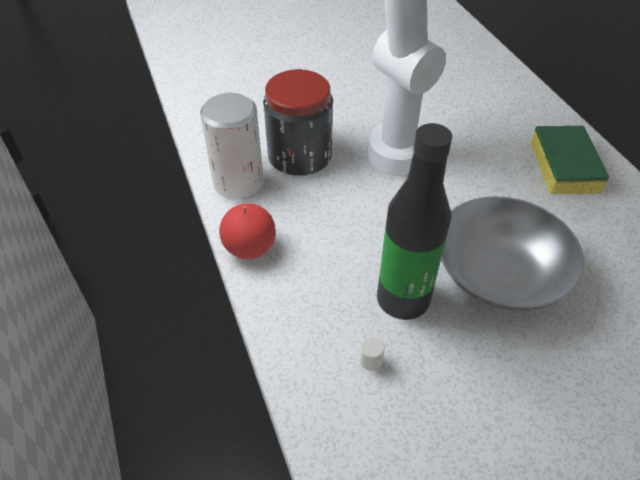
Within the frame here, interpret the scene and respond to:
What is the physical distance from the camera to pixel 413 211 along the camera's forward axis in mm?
530

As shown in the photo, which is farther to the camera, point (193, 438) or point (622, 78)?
point (622, 78)

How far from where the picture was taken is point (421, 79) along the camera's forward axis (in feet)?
2.242

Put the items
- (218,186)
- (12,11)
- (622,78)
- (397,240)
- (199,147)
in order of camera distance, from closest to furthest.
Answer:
(397,240) < (218,186) < (199,147) < (622,78) < (12,11)

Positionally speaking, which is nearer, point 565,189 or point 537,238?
point 537,238

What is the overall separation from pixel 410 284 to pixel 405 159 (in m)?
0.228

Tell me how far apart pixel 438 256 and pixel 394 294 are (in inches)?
2.71

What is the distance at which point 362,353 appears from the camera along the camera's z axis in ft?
1.933

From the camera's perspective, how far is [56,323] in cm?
124.7

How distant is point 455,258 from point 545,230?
0.364 ft

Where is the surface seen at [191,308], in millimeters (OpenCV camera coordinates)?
(-384, 205, 1779)

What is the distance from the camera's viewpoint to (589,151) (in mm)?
779

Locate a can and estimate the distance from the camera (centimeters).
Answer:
(233, 144), 68.9 centimeters

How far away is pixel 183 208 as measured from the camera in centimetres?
204.8

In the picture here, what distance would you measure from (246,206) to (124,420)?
3.610 feet

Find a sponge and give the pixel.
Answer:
(568,160)

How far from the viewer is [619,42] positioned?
274.3 centimetres

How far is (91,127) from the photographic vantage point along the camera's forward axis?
2.332m

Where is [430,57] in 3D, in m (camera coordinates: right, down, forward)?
(0.124, -0.205, 0.668)
